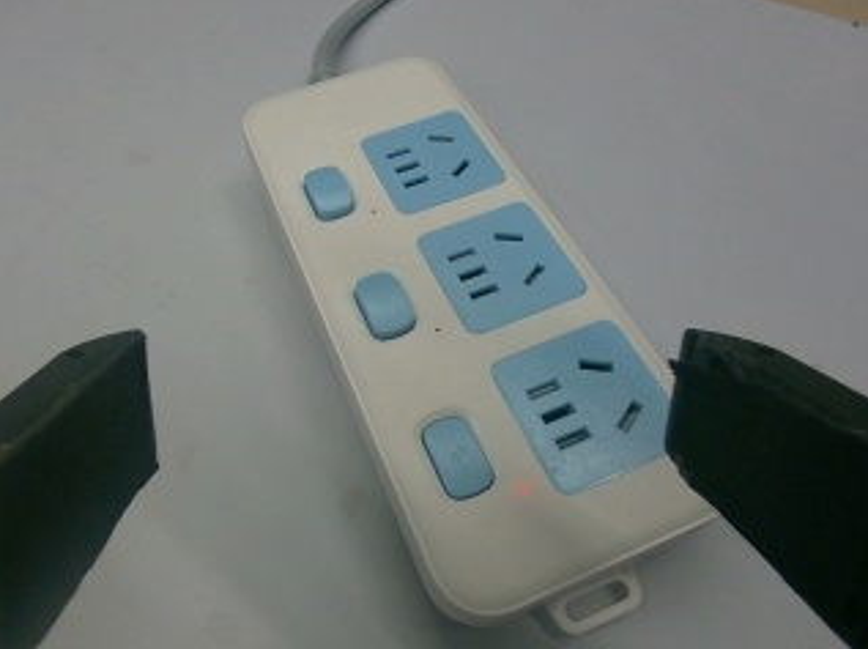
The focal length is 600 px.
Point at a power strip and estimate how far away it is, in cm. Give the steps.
Position in the image: (464, 332)
Opposite edges: (352, 395), (609, 292)
Apparent size = √((609 − 352)² + (395 − 292)²) = 277 px
True size ≈ 7.0 cm
Depth = focal length × true size ÷ apparent size = 600 × 7.0 ÷ 277 = 15.2 cm
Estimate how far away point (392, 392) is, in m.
0.140
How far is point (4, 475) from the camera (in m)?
0.062
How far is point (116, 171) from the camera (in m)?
0.226
